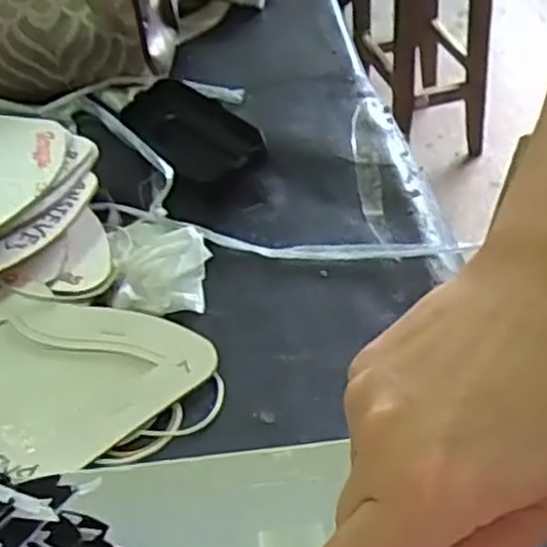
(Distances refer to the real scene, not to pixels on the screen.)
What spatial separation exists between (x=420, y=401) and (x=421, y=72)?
6.154ft

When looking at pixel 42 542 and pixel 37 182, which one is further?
pixel 37 182

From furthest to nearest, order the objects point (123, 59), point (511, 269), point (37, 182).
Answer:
point (123, 59) → point (37, 182) → point (511, 269)

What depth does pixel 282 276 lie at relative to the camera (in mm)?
430

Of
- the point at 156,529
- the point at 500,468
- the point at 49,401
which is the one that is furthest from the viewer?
the point at 49,401

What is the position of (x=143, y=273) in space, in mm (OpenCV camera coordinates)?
(-72, 1, 421)

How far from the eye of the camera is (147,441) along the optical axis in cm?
34.6

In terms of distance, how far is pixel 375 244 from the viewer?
43.0cm

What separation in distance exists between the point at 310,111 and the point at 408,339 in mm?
337

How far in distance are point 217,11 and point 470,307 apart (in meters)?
0.51

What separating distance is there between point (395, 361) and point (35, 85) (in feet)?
1.40

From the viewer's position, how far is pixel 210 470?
306mm

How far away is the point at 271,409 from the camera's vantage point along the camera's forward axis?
0.35 metres

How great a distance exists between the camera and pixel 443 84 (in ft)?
6.84

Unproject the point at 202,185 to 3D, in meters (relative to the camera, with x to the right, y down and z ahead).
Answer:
(-0.043, -0.052, 0.473)

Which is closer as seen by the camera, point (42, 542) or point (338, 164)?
point (42, 542)

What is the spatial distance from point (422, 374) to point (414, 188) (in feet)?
0.93

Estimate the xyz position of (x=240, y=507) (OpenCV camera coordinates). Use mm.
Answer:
(-13, 92, 287)

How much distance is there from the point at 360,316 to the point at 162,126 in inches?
8.92

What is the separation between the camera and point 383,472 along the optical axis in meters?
0.20

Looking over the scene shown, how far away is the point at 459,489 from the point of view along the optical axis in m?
0.19

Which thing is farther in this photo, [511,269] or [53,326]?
[53,326]

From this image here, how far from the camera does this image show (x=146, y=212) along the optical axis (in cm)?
46.4
